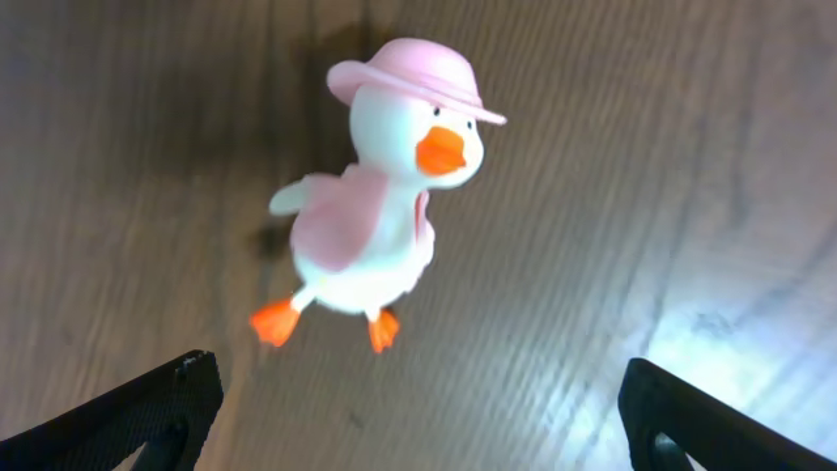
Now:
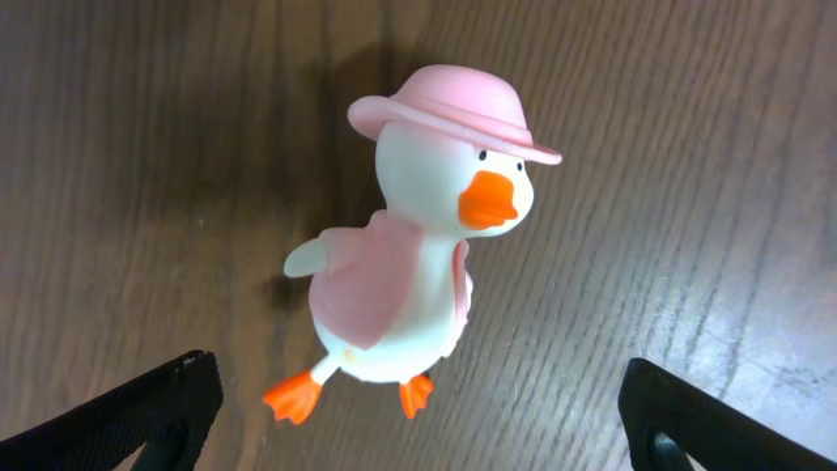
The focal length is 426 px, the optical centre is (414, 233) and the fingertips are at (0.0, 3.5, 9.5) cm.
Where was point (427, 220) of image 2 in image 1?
[389, 166]
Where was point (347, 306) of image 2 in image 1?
[323, 239]
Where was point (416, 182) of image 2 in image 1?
[381, 134]
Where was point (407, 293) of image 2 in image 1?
[374, 229]
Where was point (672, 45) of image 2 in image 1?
[609, 32]
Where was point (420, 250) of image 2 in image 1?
[385, 193]
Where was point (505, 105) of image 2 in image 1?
[460, 72]
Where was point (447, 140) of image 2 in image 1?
[408, 98]
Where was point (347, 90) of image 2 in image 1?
[329, 62]
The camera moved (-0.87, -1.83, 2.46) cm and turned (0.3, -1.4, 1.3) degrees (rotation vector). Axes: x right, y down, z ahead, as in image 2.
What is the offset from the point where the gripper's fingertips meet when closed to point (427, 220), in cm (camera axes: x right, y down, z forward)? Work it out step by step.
In image 1: (389, 166)
Lens distortion: small
With the camera's turn undone = (389, 166) rotated by (-0.3, 1.4, -1.3) degrees = (398, 169)
Shift in y = 169 - 220 = -51 px
Pixels from centre = 169 - 233 = -64 px
Depth = (focal length * move down - pixels from centre * move ahead) / shift = (426 * (-1.83) - (-64) * 2.46) / (-51) = (-779.58 - (-157.44)) / (-51) = -622.14 / (-51) = 12.2 cm
Right of the camera = (x - centre x) * depth / focal length = (427 - 414) * 12.2 / 426 = 0.4 cm
Down from the camera = (y - centre y) * depth / focal length = (220 - 233) * 12.2 / 426 = -0.4 cm
Offset = (right, down, depth) - fingertips = (0.4, -0.4, 12.2) - (0.0, 3.5, 9.5) = (0.4, -3.9, 2.7) cm
Between the fingers? no
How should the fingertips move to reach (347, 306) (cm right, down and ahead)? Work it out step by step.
In image 1: (323, 239)
Lens distortion: small
With the camera's turn undone = (323, 239) rotated by (-0.3, 1.4, -1.3) degrees = (334, 243)
Shift in y = 243 - 306 = -63 px
Pixels from centre = 243 - 233 = 10 px
Depth = (focal length * move down - pixels from centre * move ahead) / shift = (426 * (-1.83) - 10 * 2.46) / (-63) = (-779.58 - 24.6) / (-63) = -804.18 / (-63) = 12.8 cm
Right of the camera = (x - centre x) * depth / focal length = (347 - 414) * 12.8 / 426 = -2.0 cm
Down from the camera = (y - centre y) * depth / focal length = (306 - 233) * 12.8 / 426 = 2.2 cm
Offset = (right, down, depth) - fingertips = (-2.0, 2.2, 12.8) - (0.0, 3.5, 9.5) = (-2.0, -1.3, 3.3) cm
Between the fingers? no
